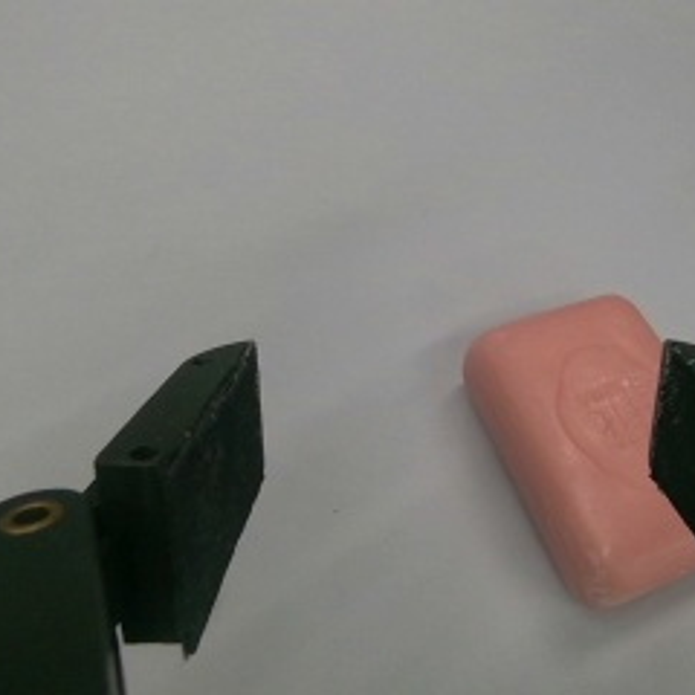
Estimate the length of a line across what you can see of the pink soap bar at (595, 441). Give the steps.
True span ≈ 7.5 cm
Edges: (540, 312), (658, 587)
Span in the image = √((658 - 540)² + (587 - 312)²) = 299 px
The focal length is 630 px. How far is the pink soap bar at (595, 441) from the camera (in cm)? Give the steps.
Distance from the camera = focal length × true span / span in the image = 630 × 7.5 / 299 = 15.8 cm
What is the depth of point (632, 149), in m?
0.259
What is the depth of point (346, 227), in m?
0.228
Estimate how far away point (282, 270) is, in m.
0.217
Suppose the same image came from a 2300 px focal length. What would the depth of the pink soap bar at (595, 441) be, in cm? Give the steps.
Distance from the camera = focal length × true span / span in the image = 2300 × 7.5 / 299 = 57.7 cm
